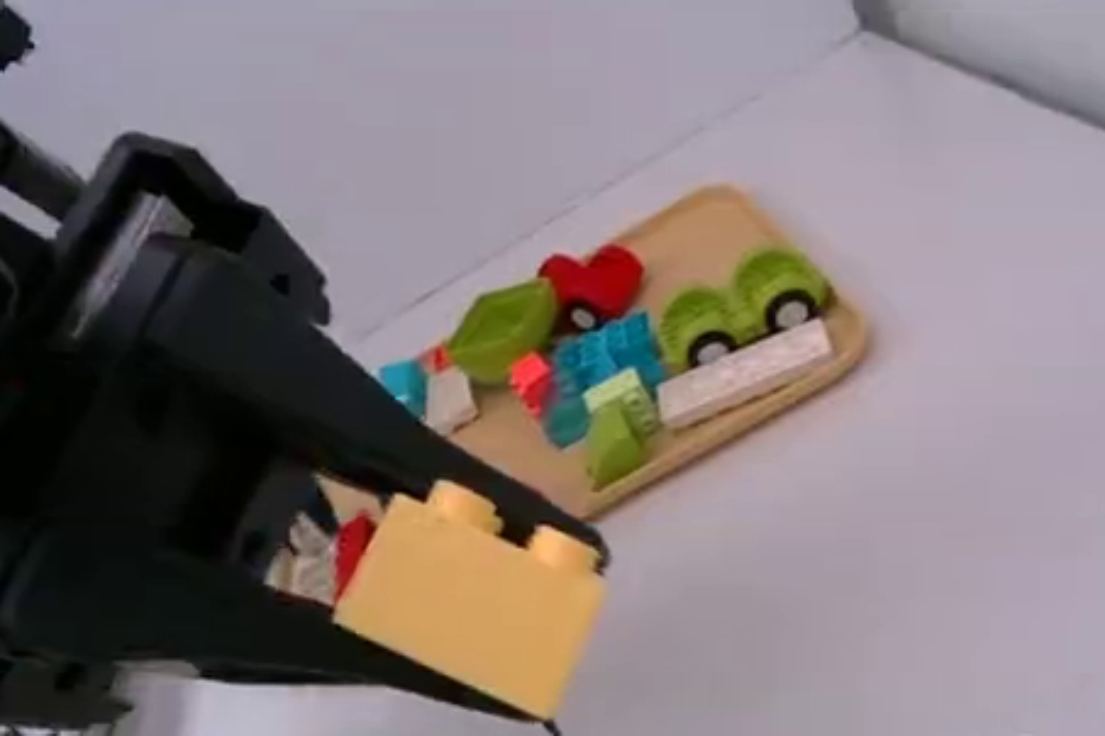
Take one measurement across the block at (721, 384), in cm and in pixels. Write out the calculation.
Real size ≈ 9.8 cm
Edge pixels: (659, 410), (831, 339)
Size in the image = √((831 - 659)² + (410 - 339)²) = 186 px
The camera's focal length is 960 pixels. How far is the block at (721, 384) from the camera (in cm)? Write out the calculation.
Depth = focal length × real size / size in the image = 960 × 9.8 / 186 = 50.6 cm
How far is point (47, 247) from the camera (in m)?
0.159
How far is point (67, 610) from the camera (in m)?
0.140
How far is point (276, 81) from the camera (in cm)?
71.6
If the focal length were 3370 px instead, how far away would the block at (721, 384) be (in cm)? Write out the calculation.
Depth = focal length × real size / size in the image = 3370 × 9.8 / 186 = 177.6 cm
